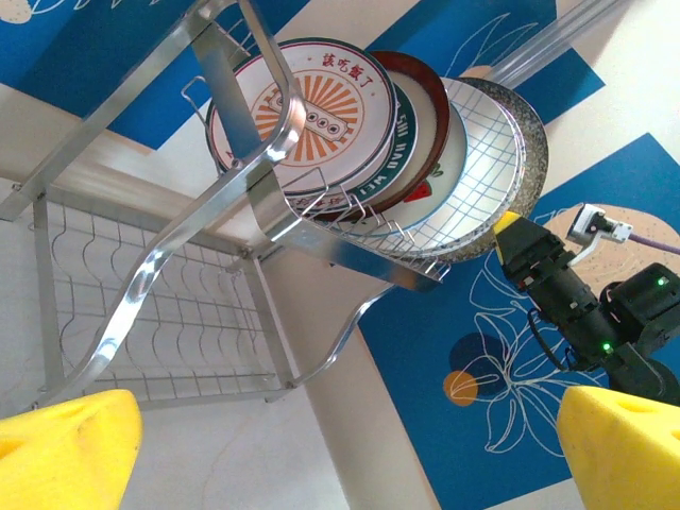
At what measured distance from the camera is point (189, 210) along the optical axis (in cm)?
32.9

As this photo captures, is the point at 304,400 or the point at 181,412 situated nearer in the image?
the point at 181,412

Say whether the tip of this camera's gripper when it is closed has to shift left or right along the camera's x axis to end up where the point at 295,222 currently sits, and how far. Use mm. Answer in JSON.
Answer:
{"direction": "left", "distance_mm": 34}

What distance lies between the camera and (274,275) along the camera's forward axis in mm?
1001

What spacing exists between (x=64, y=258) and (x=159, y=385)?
0.637 feet

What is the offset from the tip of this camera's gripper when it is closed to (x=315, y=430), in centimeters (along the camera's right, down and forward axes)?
(-4.9, 29.3, 68.0)

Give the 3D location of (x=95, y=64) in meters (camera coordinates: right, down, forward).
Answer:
(-0.287, -0.222, 0.484)

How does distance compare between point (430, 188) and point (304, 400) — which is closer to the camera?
point (430, 188)

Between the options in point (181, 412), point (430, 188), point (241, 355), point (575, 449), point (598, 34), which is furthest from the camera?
point (598, 34)

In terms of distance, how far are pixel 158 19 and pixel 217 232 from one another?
0.457 metres

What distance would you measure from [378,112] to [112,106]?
28.1cm

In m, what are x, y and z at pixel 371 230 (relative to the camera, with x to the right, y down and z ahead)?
(0.033, -0.026, 0.447)

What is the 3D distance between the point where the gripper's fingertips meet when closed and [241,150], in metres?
0.274

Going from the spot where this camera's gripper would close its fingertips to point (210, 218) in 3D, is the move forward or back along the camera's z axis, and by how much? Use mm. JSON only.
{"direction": "forward", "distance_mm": 237}

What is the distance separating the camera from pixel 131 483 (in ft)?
1.511

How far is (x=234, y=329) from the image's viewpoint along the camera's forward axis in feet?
2.260

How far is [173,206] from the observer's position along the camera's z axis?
29.27 inches

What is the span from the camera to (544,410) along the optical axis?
0.681m

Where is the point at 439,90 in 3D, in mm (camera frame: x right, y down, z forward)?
(98, -162, 414)

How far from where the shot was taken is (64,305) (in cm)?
47.7

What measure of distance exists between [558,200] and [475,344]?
29.3cm

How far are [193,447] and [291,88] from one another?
1.571 ft

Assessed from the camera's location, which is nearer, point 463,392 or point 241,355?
point 241,355

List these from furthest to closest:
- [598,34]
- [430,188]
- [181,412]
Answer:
[598,34]
[181,412]
[430,188]

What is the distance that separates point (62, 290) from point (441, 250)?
0.445 meters

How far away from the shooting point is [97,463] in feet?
0.263

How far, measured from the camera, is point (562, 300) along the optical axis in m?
0.462
